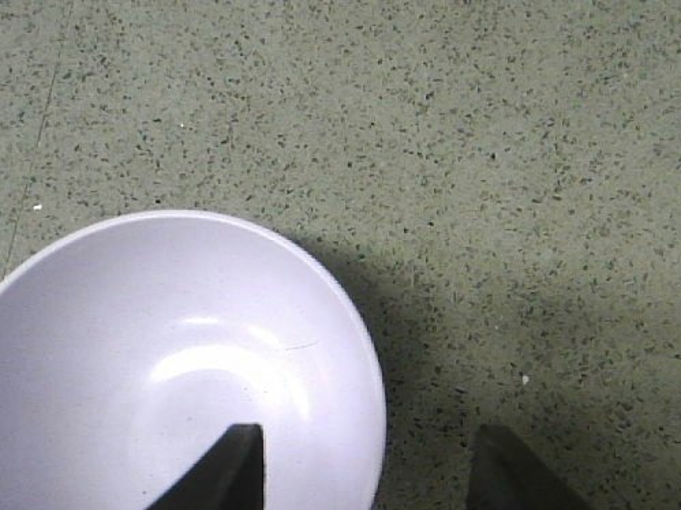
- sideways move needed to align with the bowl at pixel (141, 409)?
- Approximately 8.1 cm left.
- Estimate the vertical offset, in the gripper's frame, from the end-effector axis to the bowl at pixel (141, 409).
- The gripper should go 5.1 cm down.
